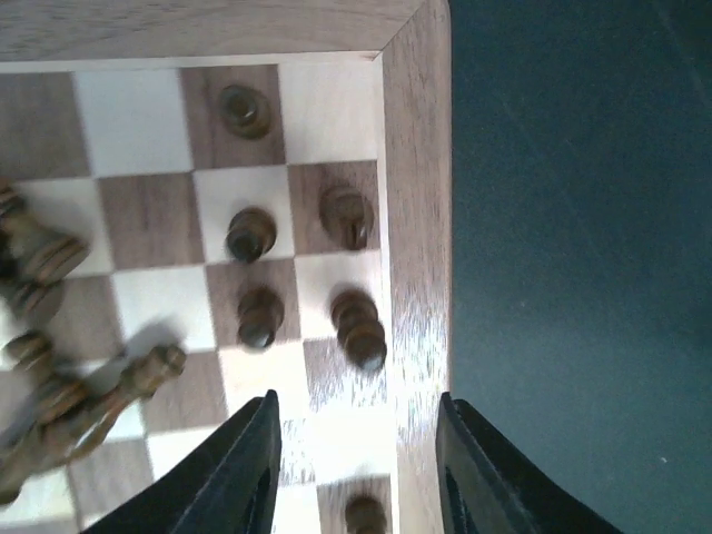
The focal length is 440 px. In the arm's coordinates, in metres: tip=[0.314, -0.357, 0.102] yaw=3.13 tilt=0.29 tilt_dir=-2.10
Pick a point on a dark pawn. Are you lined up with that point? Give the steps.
Dark pawn: at (354, 314)
Where the gripper would land: (347, 372)
Offset right in the picture ≈ 0.005 m
Offset up in the picture ≈ 0.010 m
Picture right, in the arm's axes = (cos(yaw), sin(yaw)) = (cos(3.13), sin(3.13)) = (-1.000, 0.012)
Picture up, in the arm's axes = (-sin(yaw), cos(yaw)) = (-0.012, -1.000)
Move = offset right × picture right + offset up × picture up = 0.005 × (-1.000, 0.012) + 0.010 × (-0.012, -1.000) = (-0.005, -0.010) m
Target = tip + move = (0.314, -0.357) + (-0.005, -0.010) = (0.309, -0.367) m
Distance to move = √((-0.005)² + (-0.010)²) = 0.011 m
Lined up (within 0.02 m)? 0.011 < 0.02, so yes
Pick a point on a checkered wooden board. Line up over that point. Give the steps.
Checkered wooden board: at (122, 156)
Where the gripper would land: (347, 372)
Offset right in the picture ≈ -0.066 m
Offset up in the picture ≈ 0.059 m
Picture right, in the arm's axes = (cos(yaw), sin(yaw)) = (cos(3.13), sin(3.13)) = (-1.000, 0.012)
Picture up, in the arm's axes = (-sin(yaw), cos(yaw)) = (-0.012, -1.000)
Move = offset right × picture right + offset up × picture up = -0.066 × (-1.000, 0.012) + 0.059 × (-0.012, -1.000) = (0.065, -0.060) m
Target = tip + move = (0.314, -0.357) + (0.065, -0.060) = (0.379, -0.417) m
Distance to move = √(0.065² + (-0.060)²) = 0.088 m
Already lined up (within 0.02 m)? 0.088 ≥ 0.02, so no
